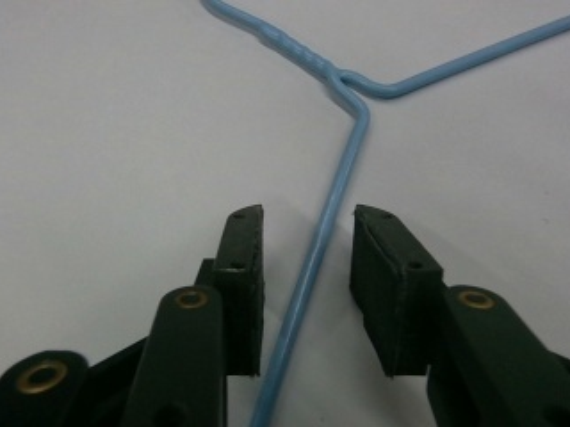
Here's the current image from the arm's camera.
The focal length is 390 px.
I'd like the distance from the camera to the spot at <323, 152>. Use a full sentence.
Along the camera's viewing axis, the spot at <323, 152> is 124 mm out.

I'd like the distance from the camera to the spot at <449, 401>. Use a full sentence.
Along the camera's viewing axis, the spot at <449, 401> is 65 mm out.

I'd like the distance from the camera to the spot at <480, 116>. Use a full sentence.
Along the camera's viewing axis, the spot at <480, 116> is 129 mm out.

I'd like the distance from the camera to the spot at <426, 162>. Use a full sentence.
Along the camera's viewing axis, the spot at <426, 162> is 122 mm out.

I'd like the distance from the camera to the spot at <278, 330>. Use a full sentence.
Along the camera's viewing axis, the spot at <278, 330> is 103 mm out.

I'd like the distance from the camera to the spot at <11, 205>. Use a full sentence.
Along the camera's viewing axis, the spot at <11, 205> is 118 mm out.

